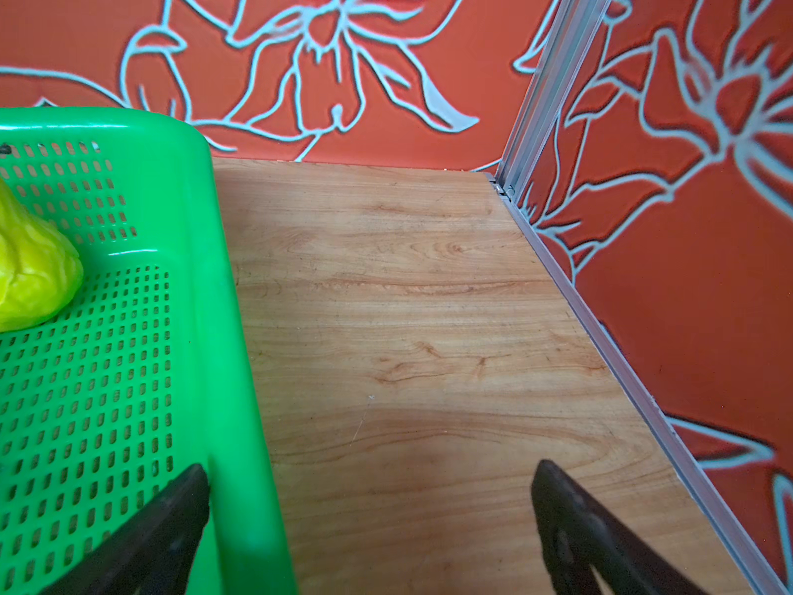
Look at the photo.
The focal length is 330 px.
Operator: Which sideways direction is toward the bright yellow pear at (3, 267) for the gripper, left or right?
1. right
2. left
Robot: 2. left
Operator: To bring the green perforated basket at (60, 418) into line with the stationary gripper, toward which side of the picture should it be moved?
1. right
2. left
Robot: 1. right
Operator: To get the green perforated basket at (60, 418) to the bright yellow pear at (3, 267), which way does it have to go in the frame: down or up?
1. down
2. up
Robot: 2. up
